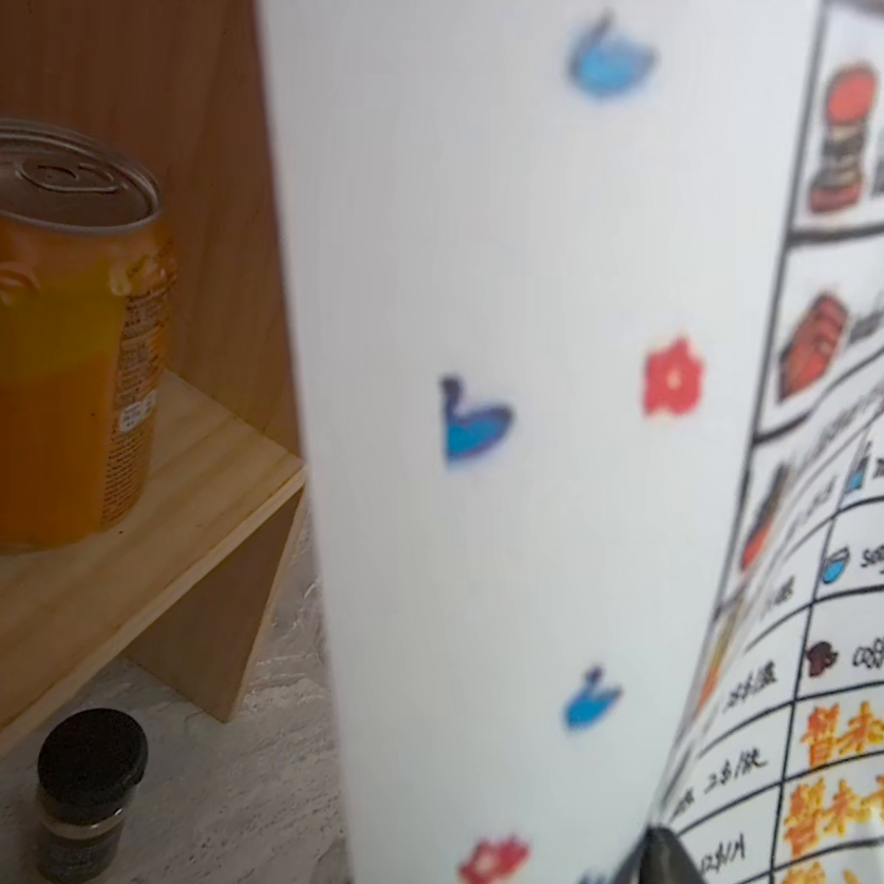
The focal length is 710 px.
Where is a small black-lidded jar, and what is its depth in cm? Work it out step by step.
Location: (93, 750)
Opposite edges: (39, 781), (124, 811)
Size in pixels = sqrt((124 - 39)**2 + (811 - 781)**2) = 90 px
True size ~ 3.6 cm
Distance = focal length * true size / size in pixels = 710 * 3.6 / 90 = 28.4 cm
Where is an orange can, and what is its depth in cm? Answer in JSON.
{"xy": [36, 252], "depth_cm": 17.8}
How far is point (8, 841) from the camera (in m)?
0.360
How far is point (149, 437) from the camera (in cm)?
24.7
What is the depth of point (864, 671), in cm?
15.6
